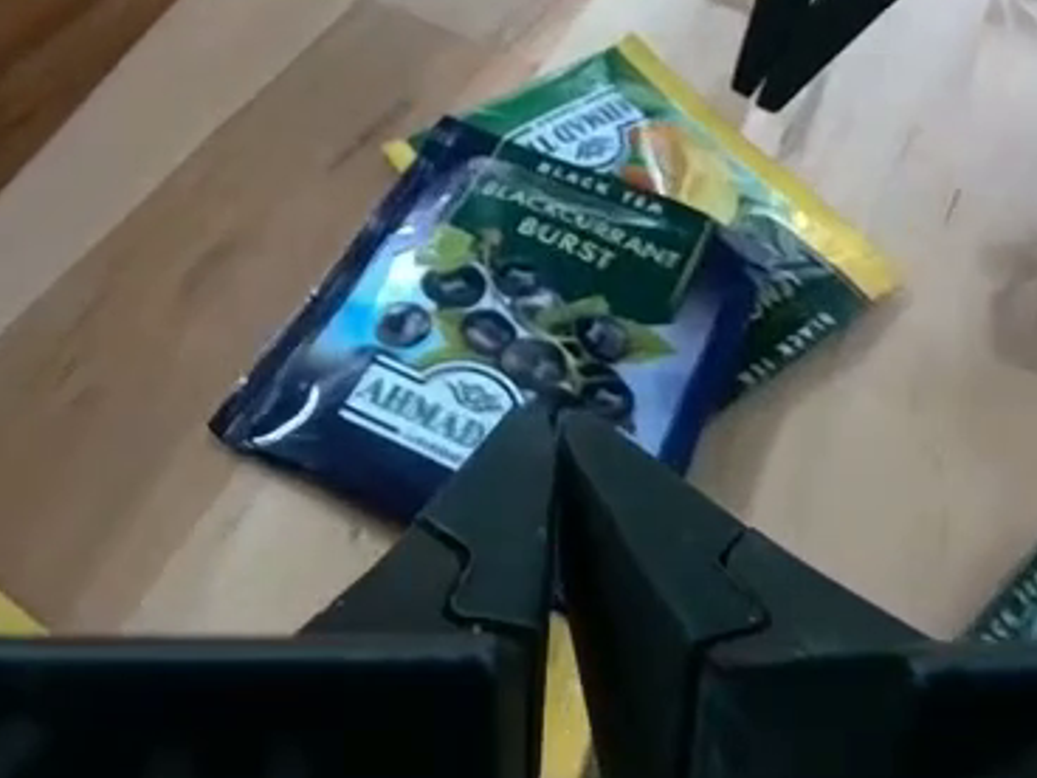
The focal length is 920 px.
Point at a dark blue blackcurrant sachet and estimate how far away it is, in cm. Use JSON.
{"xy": [531, 286], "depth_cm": 15.2}
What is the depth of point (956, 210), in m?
0.189
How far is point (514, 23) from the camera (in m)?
0.208
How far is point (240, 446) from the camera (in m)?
0.133
